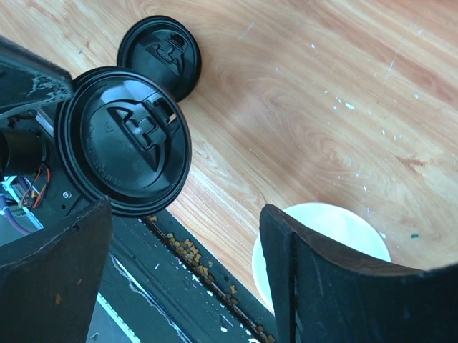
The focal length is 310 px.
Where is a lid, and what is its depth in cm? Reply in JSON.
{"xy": [159, 51], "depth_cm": 33.5}
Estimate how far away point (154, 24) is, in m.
0.323
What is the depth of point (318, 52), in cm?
30.1
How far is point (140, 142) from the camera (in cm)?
18.5
